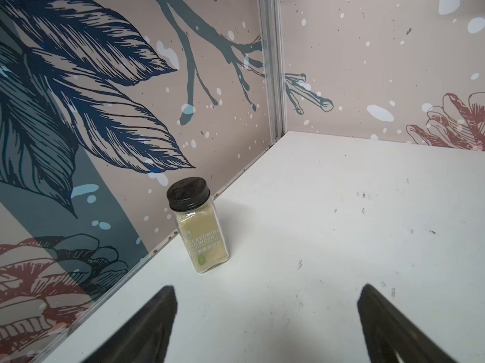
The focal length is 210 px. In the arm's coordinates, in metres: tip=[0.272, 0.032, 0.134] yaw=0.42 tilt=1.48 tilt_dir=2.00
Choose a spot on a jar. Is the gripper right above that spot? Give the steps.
Jar: pixel (202, 232)
Going straight down, the gripper lands: below the image
Offset right in the image ≈ -0.073 m
Offset up in the image ≈ 0.108 m
Image right, in the arm's axes = (cos(yaw), sin(yaw)) = (cos(0.42), sin(0.42)) = (0.913, 0.408)
Image up, in the arm's axes = (-sin(yaw), cos(yaw)) = (-0.408, 0.913)
Move = offset right × image right + offset up × image up = -0.073 × (0.913, 0.408) + 0.108 × (-0.408, 0.913) = (-0.111, 0.069) m
Goal = tip + move = (0.272, 0.032) + (-0.111, 0.069) = (0.161, 0.101) m
Distance to move = √((-0.111)² + 0.069²) = 0.131 m
Lined up (within 0.02 m)? 0.131 ≥ 0.02, so no
